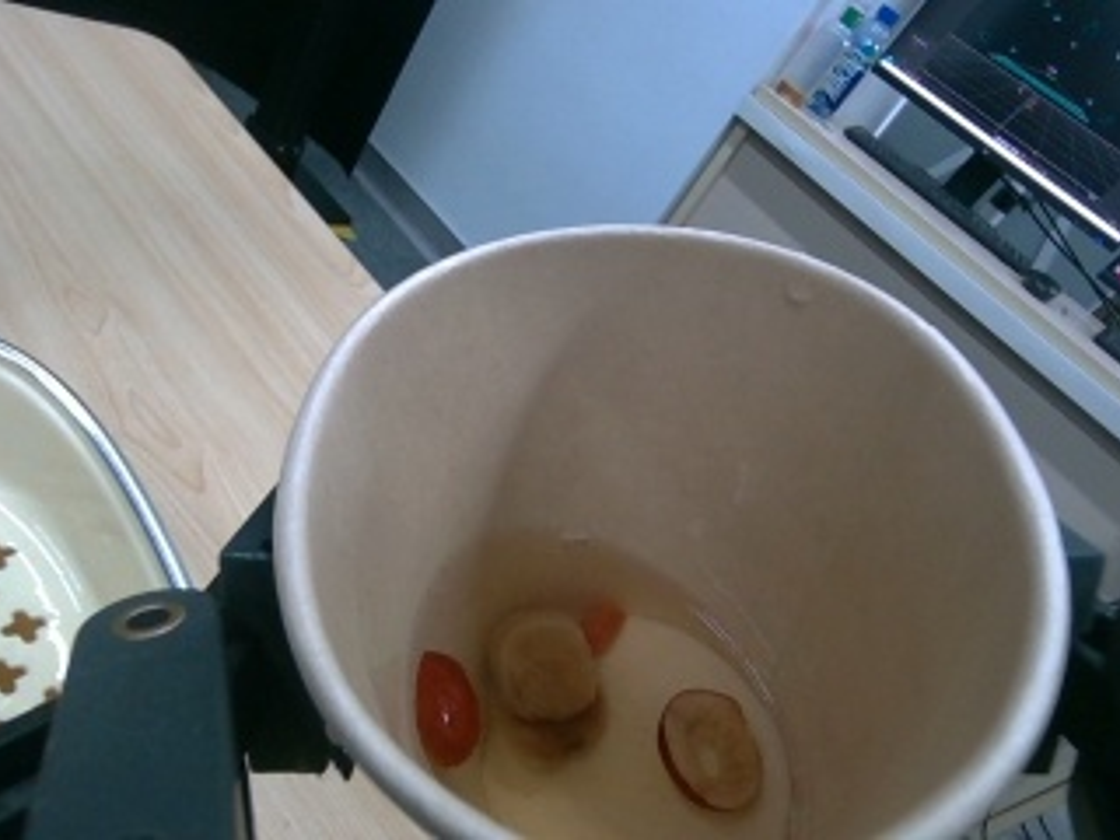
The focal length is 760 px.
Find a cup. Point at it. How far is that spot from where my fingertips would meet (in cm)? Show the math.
Where the fingertips would meet: pixel (618, 463), depth: about 11.2 cm
Cup: pixel (694, 435), depth: about 11.5 cm
Forward = object depth - fingertip depth = 11.5 - 11.2 = 0.3 cm
Right of the fingertips: about 1.2 cm
Down from the fingertips: about -0.4 cm
Straight-line distance = sqrt(forward^2 + right^2 + down^2) = sqrt(0.3^2 + 1.2^2 + (-0.4)^2) = 1.3 cm
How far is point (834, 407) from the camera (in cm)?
9.6
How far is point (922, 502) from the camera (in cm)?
8.5
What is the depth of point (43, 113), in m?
0.445
